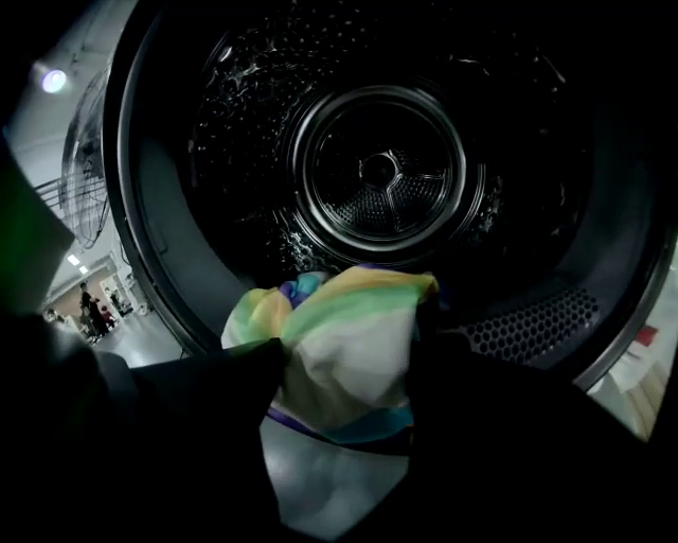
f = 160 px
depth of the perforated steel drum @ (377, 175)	42.2 centimetres
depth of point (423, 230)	42.7 centimetres
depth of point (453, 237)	39.0 centimetres
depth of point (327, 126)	38.0 centimetres
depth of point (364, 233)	48.3 centimetres
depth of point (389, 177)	41.6 centimetres
